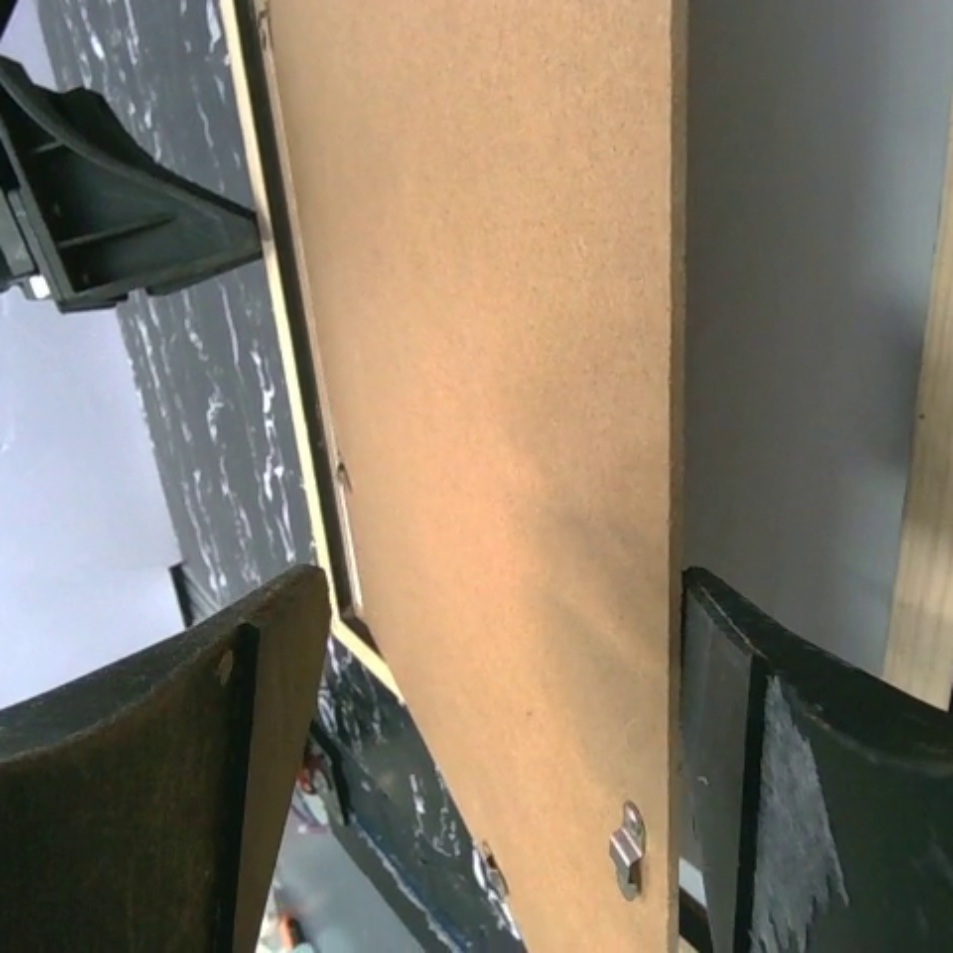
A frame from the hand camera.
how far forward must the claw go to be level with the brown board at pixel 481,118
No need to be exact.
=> about 9 centimetres
